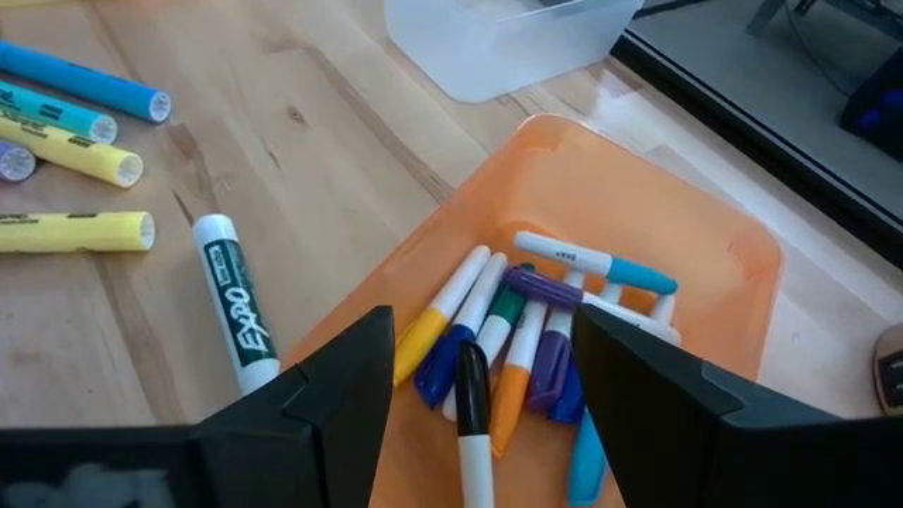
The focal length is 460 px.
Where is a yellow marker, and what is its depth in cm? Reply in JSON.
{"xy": [110, 232], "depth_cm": 20.9}
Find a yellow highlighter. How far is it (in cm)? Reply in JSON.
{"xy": [415, 343], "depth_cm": 20.3}
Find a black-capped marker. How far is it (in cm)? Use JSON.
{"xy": [471, 380], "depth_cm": 18.6}
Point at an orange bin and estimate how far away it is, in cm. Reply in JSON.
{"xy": [562, 185], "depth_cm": 24.8}
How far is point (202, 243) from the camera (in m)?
0.215
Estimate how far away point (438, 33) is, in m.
0.310
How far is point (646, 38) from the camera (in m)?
0.388
